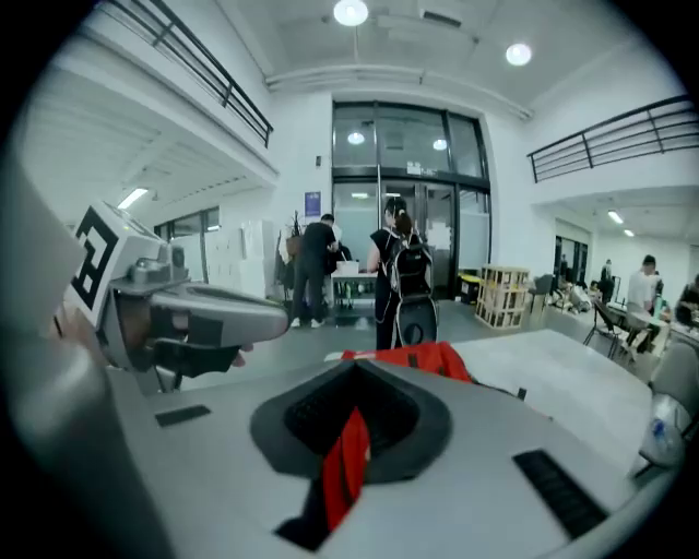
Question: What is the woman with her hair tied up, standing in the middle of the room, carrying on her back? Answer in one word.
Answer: Backpack

Question: How distant is pixel column 259, row 211 from the bag located at column 421, row 359? Report lengths in feet. Reply in plain English.
Answer: The distance of the bag located at column 421, row 359 from pixel column 259, row 211 is about 11.2 feet.

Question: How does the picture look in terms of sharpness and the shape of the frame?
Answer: It is a slightly soft fisheye image with curved distortion and dark, rounded corners.

Question: Pixel column 437, row 239 — depth? Report lengths in feet. Reply in plain English.
Answer: The depth at pixel column 437, row 239 is 10.2 feet.

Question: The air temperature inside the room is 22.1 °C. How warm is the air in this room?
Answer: The air in the room is 22.1 °C.

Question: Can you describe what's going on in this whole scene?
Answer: This is a wide fisheye view of a bright, white-walled indoor space with tall dark-framed glass doors and railings up on an upper level. Two people stand near a table by the doors, while others are gathered around tables on the right. Grey gripper hardware and a white surface with red fabric fill the foreground.

